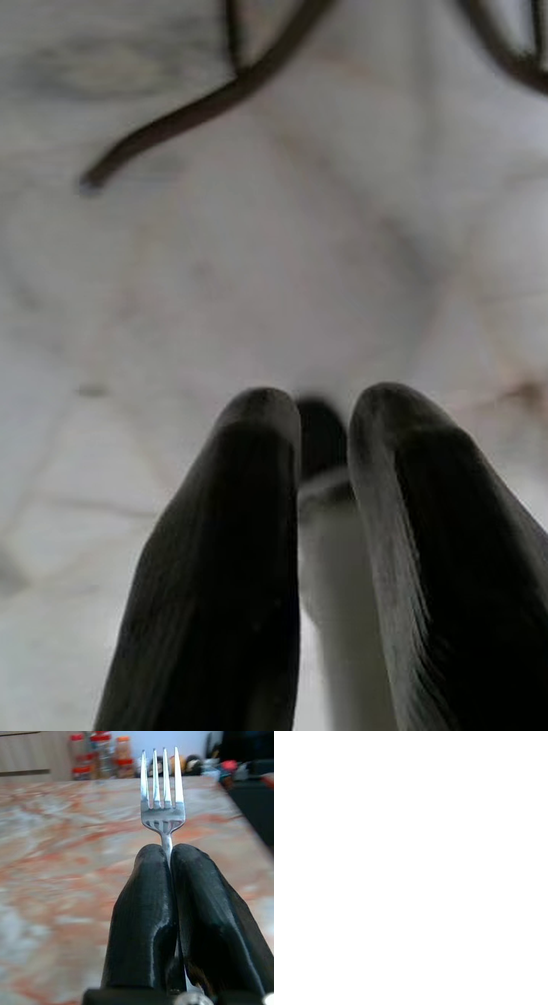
Question: 100 millimeters: is point column 62, row 881 farther than that from the camera?
Options: Yes | No
Answer: Yes

Question: How far into the scene is point column 97, row 848, counting from the camera?
Options: 366 millimeters | 148 millimeters | 94 millimeters | 233 millimeters
Answer: 366 millimeters

Question: From the camera, how far is the fork seen at column 163, row 818?
Options: 120 millimeters | 68 millimeters
Answer: 120 millimeters

Question: Can you see whether point column 241, row 816 or point column 95, row 848 is farther from the camera?
Options: point column 241, row 816 | point column 95, row 848
Answer: point column 241, row 816

Question: In three-dimensional space, how far apart are point column 62, row 881 and the fork seen at column 163, row 818?
Options: 210 millimeters | 327 millimeters
Answer: 210 millimeters

Question: Calculate the distance from point column 97, row 848 to point column 17, row 989.
Options: 92 millimeters | 228 millimeters | 359 millimeters | 145 millimeters
Answer: 228 millimeters

Question: Does point column 97, row 831 sit beyond the 300 millimeters mark from the camera?
Options: No | Yes
Answer: Yes

Question: Distance, point column 97, row 831 to point column 241, row 816?
Options: 170 millimeters | 65 millimeters | 105 millimeters | 276 millimeters
Answer: 276 millimeters

